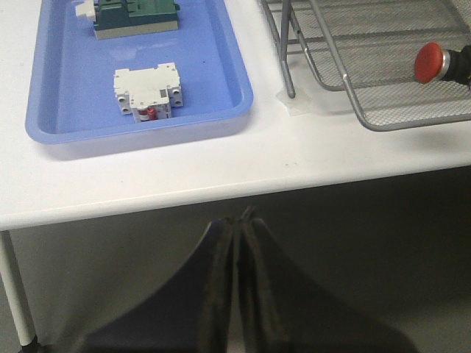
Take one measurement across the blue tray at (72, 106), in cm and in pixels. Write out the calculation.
Real size ≈ 26.2 cm
Opposite edges: (32, 71), (246, 71)
Apparent size = 246 - 32 = 214 px
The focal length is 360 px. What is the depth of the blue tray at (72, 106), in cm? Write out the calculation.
Distance from the camera = focal length × real size / apparent size = 360 × 26.2 / 214 = 44.1 cm
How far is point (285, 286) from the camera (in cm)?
7.5
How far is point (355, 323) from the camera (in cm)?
6.1
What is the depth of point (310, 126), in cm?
44.5
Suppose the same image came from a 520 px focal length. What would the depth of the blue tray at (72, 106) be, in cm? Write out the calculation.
Distance from the camera = focal length × real size / apparent size = 520 × 26.2 / 214 = 63.7 cm
